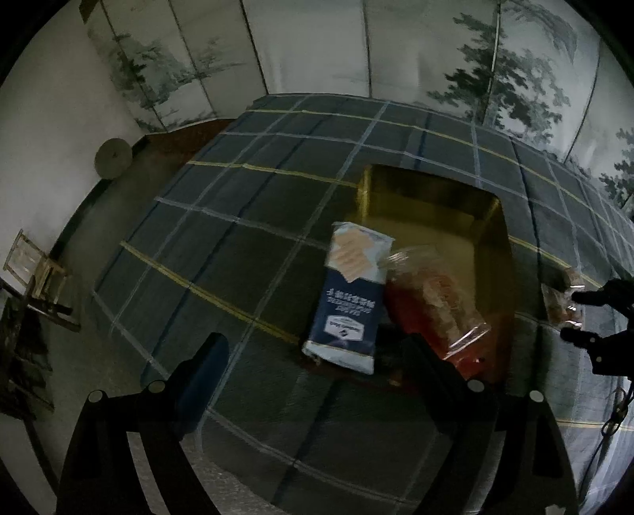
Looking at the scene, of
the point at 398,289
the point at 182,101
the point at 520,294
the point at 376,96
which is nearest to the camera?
the point at 398,289

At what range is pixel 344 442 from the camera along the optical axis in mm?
178

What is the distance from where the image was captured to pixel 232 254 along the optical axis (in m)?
0.30

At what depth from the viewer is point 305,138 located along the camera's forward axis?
411 mm

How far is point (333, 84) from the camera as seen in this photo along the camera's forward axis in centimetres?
87.2

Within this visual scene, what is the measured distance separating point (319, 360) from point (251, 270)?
146 millimetres

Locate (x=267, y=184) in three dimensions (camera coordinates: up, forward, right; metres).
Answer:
(0.129, 0.354, -0.074)

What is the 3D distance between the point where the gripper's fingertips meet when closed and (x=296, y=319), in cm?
11.6

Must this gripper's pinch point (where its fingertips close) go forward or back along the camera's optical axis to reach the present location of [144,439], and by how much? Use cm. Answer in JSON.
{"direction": "back", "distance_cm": 8.6}

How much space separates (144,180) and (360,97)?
209.9 cm

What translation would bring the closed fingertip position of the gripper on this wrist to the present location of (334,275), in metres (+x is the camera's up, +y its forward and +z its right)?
(0.030, 0.063, 0.015)

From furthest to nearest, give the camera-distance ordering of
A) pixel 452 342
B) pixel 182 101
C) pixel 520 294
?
pixel 182 101, pixel 520 294, pixel 452 342

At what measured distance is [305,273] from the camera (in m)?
0.27

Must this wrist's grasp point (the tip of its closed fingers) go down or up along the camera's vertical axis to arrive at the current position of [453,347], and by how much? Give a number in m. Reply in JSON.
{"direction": "down", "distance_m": 0.023}

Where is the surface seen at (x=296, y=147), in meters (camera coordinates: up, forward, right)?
(0.219, 0.399, -0.034)

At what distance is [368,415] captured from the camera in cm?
18.8

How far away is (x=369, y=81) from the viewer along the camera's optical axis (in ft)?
2.66

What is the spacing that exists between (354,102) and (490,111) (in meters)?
0.66

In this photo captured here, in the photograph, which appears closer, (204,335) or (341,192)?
(204,335)

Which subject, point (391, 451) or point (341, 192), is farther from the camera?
point (341, 192)

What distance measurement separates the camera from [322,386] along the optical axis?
20.7 cm

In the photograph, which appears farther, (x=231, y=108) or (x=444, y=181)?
(x=231, y=108)

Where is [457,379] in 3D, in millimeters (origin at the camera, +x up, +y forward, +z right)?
(-41, 73, 53)

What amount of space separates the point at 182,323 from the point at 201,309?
3.0cm

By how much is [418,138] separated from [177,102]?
5.345ft

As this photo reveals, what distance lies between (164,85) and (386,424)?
1.91 m

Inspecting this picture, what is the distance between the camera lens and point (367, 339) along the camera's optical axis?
0.18 meters
